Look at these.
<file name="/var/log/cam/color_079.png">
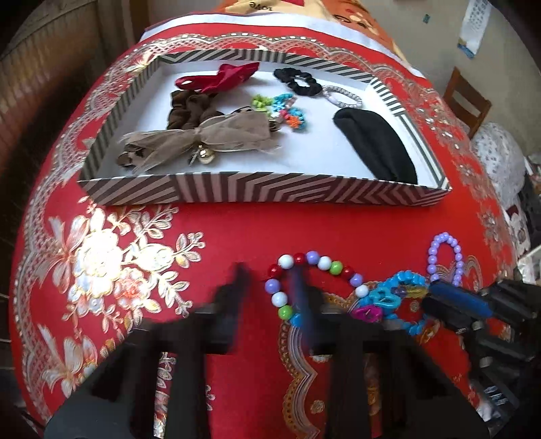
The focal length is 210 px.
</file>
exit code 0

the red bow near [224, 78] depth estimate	16.6 cm
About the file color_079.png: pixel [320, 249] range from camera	14.3 cm
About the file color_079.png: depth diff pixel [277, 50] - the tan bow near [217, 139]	11.6 cm
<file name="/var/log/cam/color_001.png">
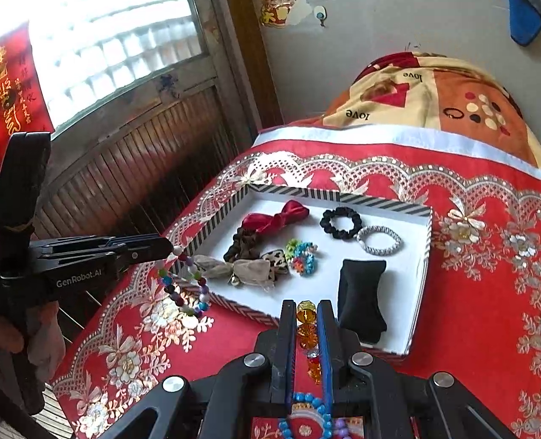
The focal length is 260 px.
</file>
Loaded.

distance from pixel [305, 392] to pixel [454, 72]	77.2 cm
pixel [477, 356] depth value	18.2 cm
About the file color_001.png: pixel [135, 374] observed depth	27.6 cm
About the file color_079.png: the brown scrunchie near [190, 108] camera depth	16.2 cm
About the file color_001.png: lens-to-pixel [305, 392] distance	21.7 cm
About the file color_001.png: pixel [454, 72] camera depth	48.5 cm
